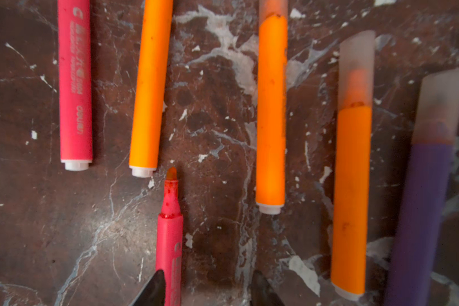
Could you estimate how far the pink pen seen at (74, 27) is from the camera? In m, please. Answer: Approximately 0.106 metres
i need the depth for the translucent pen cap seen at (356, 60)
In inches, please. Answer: Approximately 4.0 inches
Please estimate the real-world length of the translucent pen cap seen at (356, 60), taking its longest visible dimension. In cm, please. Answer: Approximately 3.7 centimetres
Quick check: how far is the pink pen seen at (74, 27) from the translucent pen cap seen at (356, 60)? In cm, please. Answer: Approximately 15.5 centimetres
